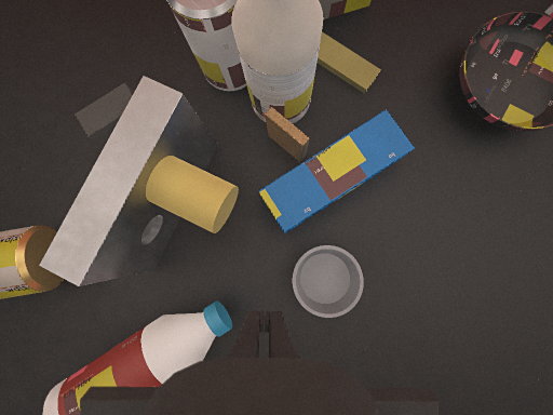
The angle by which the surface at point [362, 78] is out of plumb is 89°.
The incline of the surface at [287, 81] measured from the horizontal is 90°.
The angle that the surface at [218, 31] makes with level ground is 90°.
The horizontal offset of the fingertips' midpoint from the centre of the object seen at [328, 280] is 2 in.
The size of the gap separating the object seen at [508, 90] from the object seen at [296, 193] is 3 in.
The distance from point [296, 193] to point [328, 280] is 4 in.
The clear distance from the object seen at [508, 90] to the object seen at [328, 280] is 8 in.
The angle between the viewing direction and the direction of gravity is 7°.
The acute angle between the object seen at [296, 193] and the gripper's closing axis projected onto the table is 34°.
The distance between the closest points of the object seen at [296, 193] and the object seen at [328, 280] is 1 in.
